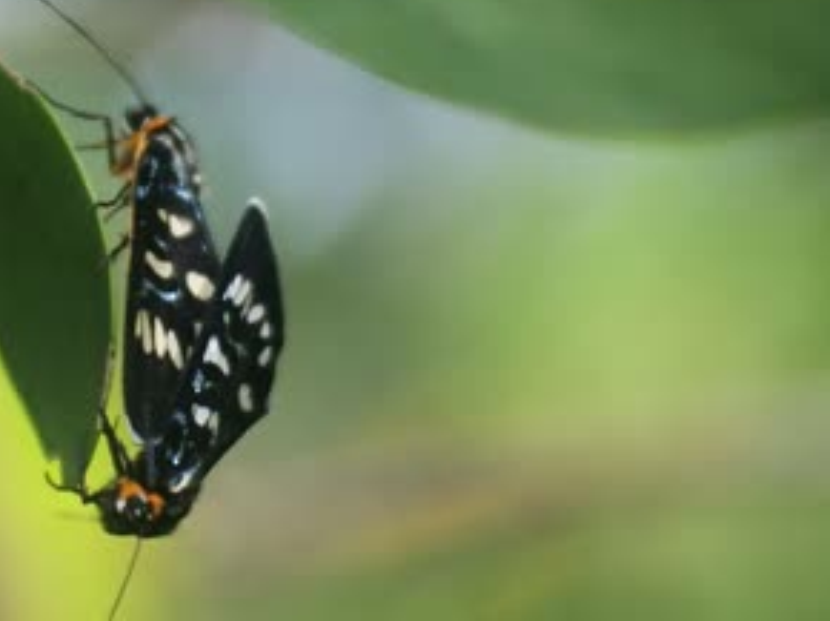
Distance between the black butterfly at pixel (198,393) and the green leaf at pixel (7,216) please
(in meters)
about 0.061 meters
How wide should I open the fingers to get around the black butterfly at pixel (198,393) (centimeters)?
about 1.2 centimeters
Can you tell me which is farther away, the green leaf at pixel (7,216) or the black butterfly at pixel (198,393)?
the black butterfly
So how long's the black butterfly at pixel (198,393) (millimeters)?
about 27 millimeters
